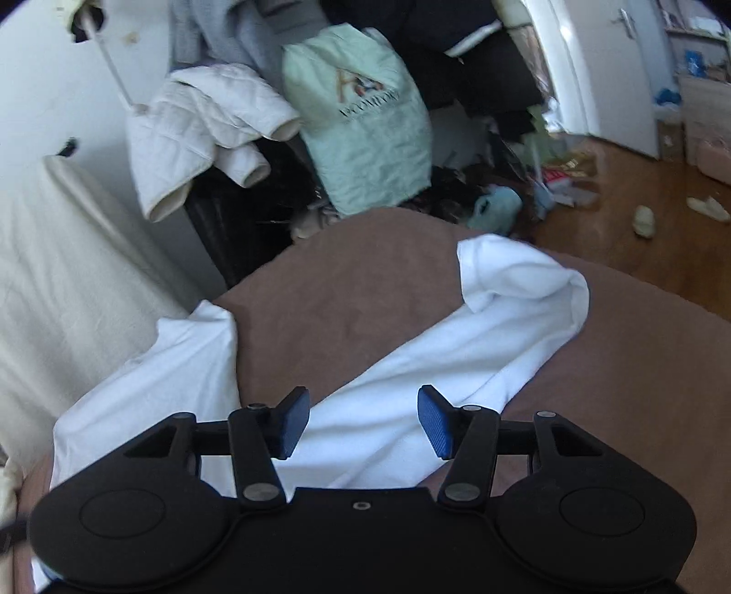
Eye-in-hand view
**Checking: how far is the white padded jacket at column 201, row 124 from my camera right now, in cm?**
~64.3 centimetres

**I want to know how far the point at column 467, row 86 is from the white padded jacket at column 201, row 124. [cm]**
~98.5 centimetres

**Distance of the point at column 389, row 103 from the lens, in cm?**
~86.0 centimetres

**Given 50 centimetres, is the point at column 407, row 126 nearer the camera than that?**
No

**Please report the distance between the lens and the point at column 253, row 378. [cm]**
~33.6 centimetres

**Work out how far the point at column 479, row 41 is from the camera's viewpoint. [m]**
~0.865 metres

